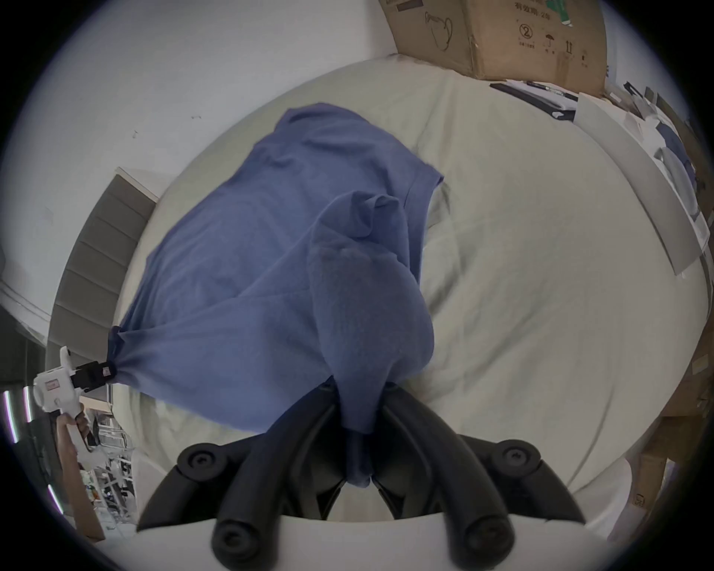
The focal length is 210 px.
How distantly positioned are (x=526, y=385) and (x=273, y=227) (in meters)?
0.260

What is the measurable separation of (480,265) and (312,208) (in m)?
0.158

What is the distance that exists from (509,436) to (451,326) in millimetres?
87

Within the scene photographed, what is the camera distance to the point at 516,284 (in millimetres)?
120

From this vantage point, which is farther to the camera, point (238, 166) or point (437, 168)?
point (238, 166)

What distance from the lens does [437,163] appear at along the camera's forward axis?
17.9 cm

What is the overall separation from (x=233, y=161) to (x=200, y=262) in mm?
302

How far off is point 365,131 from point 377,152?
0.050 metres

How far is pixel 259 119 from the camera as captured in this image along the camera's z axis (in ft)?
1.625

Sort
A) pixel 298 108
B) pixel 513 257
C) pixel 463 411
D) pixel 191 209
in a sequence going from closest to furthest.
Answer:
1. pixel 463 411
2. pixel 513 257
3. pixel 298 108
4. pixel 191 209

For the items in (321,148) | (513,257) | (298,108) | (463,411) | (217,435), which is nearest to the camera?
(463,411)

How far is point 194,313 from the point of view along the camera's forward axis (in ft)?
0.693

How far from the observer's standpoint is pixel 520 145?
156 millimetres

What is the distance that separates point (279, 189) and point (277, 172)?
0.110 ft

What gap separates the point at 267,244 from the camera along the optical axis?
0.205 metres

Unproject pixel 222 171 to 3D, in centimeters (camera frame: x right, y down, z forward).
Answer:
(-31.5, -26.7, 38.4)

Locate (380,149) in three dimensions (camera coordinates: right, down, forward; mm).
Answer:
(23, -136, 183)

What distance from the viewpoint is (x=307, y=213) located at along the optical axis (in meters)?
0.197

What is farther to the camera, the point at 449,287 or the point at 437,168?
the point at 437,168

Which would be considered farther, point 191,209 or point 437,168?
point 191,209

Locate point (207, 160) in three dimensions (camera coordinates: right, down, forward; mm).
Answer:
(-516, -434, 529)

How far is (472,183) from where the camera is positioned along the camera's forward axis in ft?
0.520

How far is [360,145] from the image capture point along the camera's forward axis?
7.62 inches
